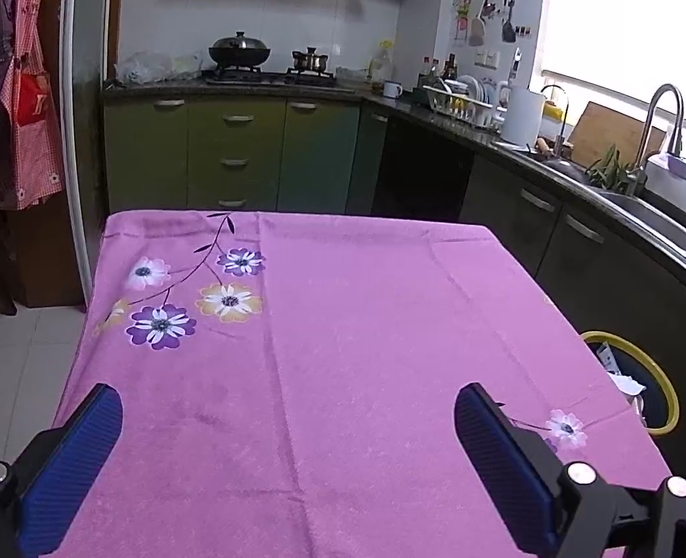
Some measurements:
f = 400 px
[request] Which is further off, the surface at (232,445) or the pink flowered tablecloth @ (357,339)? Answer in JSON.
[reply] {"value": "pink flowered tablecloth @ (357,339)"}
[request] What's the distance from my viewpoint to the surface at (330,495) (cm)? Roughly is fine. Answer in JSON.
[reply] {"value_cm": 26}
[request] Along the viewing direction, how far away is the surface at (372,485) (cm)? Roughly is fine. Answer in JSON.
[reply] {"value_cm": 27}
